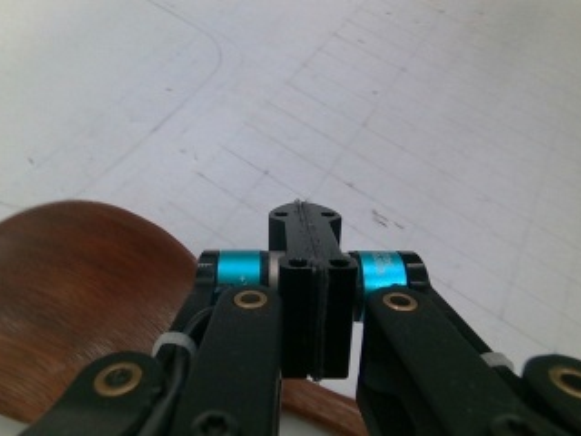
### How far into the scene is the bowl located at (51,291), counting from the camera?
11.8 centimetres

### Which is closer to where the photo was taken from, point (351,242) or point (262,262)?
Point (262,262)

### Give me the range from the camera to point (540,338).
17.1 centimetres

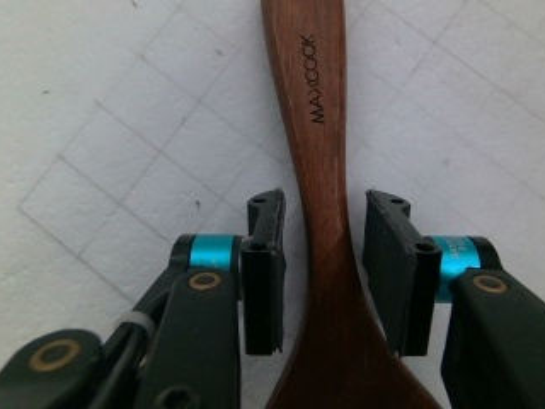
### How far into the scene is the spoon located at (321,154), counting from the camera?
8.9 centimetres

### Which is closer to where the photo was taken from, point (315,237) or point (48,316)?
Point (315,237)

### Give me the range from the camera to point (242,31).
11.5 centimetres

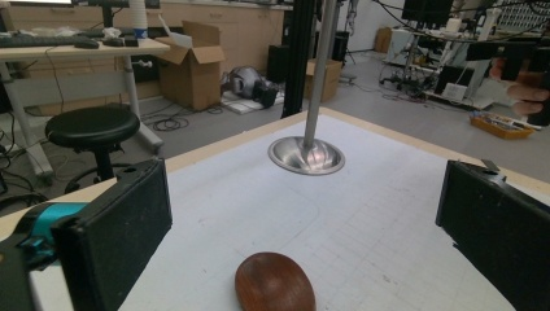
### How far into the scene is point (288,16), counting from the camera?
333.1 centimetres

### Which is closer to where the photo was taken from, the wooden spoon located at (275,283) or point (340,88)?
The wooden spoon located at (275,283)

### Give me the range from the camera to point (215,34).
222.8 centimetres

